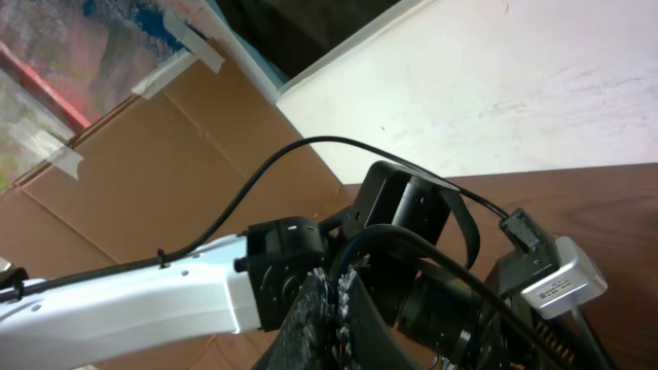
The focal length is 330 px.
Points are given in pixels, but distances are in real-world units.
* **distance between the spot at column 323, row 187 and the spot at column 75, row 278:** 89.5 cm.
* **camera depth of the spot at column 304, row 169:** 108.2 cm.
* **larger camera distance the spot at column 320, row 252 or the spot at column 425, row 165:** The spot at column 425, row 165.
